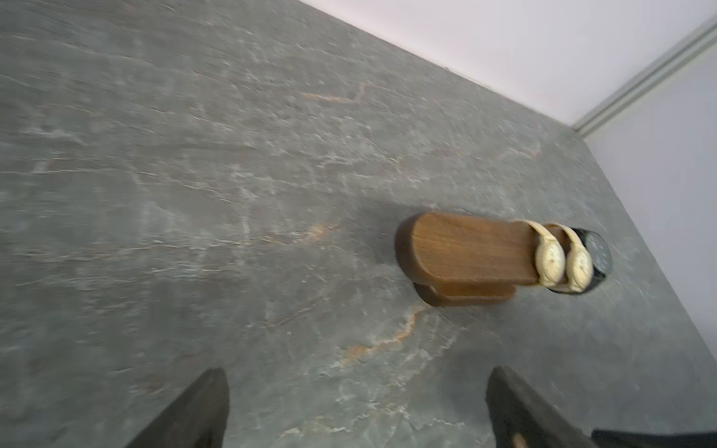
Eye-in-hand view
- depth reading for the surface at (474, 441): 267 millimetres
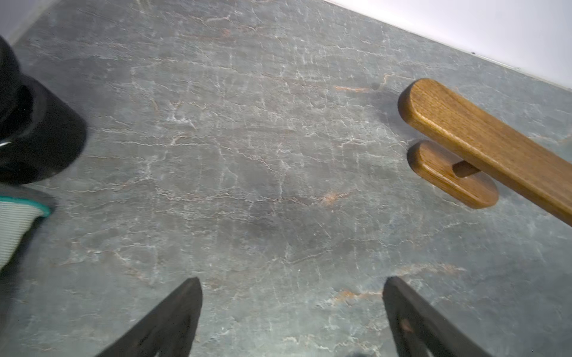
- depth reading for the surface at (401, 275): 231 millimetres
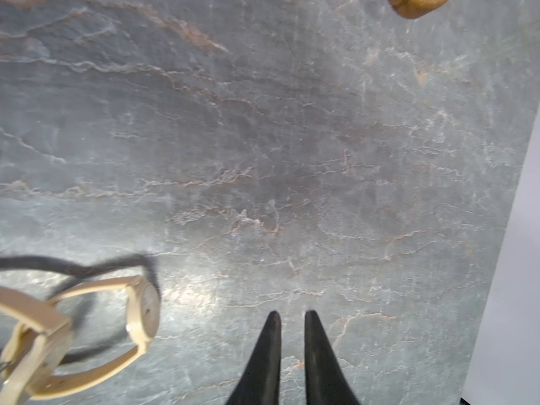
- depth reading for the surface at (240, 252): 187 millimetres
